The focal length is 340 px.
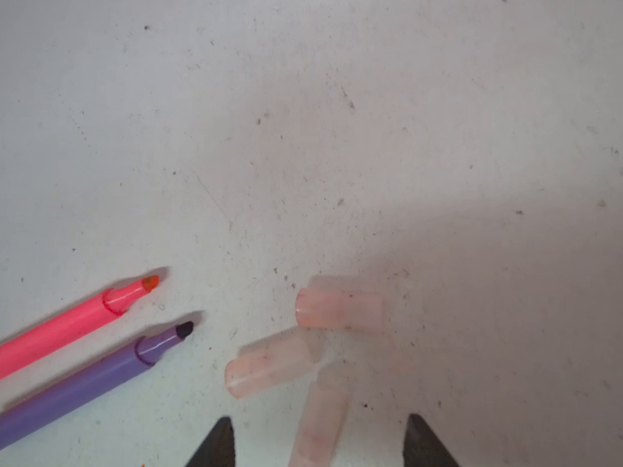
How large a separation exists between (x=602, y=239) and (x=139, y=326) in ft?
0.686

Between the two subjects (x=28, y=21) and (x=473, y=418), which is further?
(x=28, y=21)

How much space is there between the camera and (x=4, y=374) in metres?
0.173

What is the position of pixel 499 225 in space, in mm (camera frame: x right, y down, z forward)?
(79, -3, 142)

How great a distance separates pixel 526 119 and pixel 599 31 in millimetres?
50

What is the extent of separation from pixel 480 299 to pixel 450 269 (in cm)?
1.6

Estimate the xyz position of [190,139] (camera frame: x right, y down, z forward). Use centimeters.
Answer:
(-6.8, -4.9, 19.0)

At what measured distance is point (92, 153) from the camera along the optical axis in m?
0.204

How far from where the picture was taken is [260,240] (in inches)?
6.52

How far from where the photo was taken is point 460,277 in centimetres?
14.1

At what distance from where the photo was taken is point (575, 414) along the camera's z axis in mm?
121

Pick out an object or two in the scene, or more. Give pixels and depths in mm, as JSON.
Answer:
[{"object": "bench", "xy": [476, 98], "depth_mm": 158}, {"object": "uncapped pink pen", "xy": [54, 332], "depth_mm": 166}]

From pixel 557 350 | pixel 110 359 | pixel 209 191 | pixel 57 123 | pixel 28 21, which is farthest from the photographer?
pixel 28 21

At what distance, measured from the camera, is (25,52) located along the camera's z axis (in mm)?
239

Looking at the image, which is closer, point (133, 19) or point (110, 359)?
point (110, 359)

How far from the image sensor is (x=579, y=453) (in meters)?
0.118

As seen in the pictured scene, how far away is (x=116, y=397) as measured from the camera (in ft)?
0.537

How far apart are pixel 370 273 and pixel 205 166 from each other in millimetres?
102
